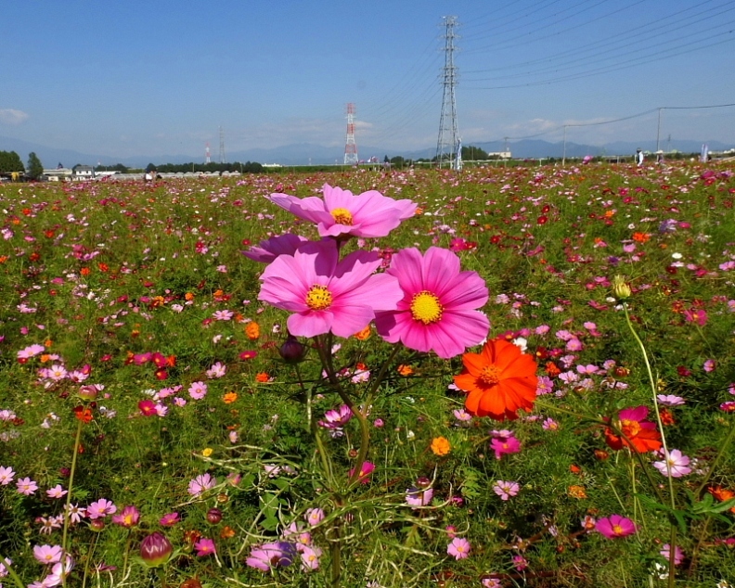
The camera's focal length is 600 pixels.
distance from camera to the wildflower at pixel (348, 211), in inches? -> around 13.7 inches
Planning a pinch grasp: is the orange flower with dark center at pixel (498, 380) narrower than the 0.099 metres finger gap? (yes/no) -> yes
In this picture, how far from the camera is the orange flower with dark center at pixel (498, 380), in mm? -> around 393 millimetres
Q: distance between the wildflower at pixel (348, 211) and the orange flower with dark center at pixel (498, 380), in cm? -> around 14.9 centimetres
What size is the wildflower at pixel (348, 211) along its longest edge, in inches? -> around 3.2 inches
